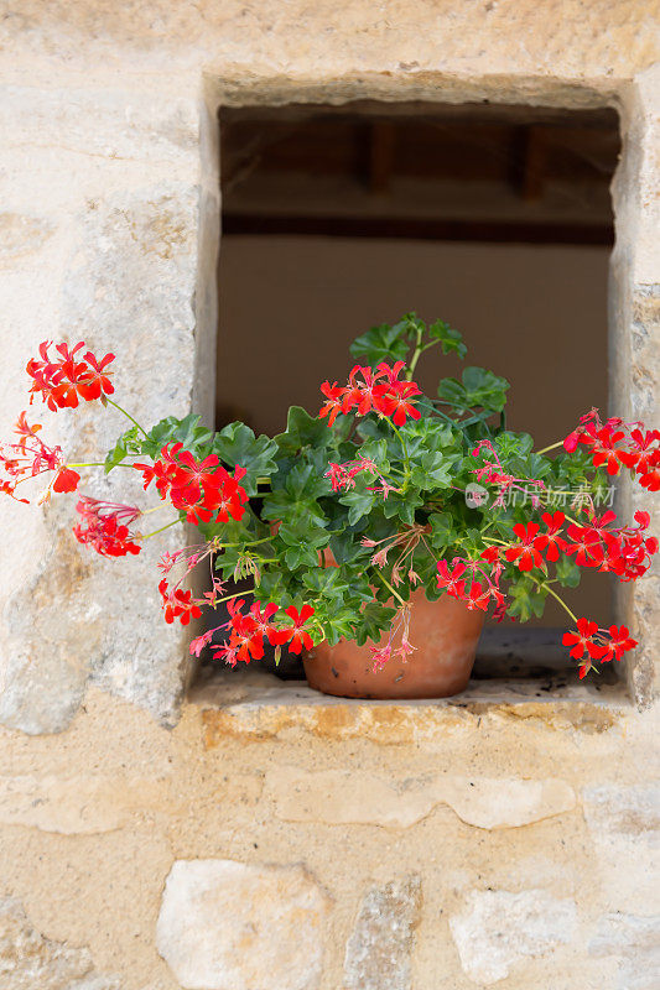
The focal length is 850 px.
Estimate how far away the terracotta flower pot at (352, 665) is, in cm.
130.8
